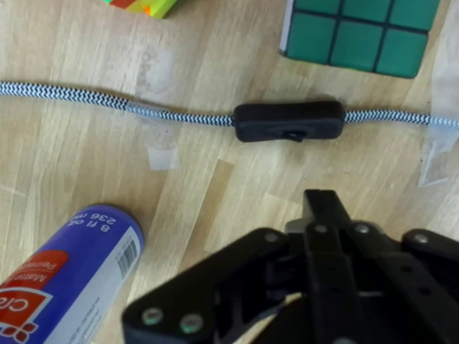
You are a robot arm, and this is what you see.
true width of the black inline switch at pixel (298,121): 0.019 m.
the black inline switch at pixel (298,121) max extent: 0.058 m.
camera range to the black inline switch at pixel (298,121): 0.186 m.
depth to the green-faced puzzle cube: 0.138 m.
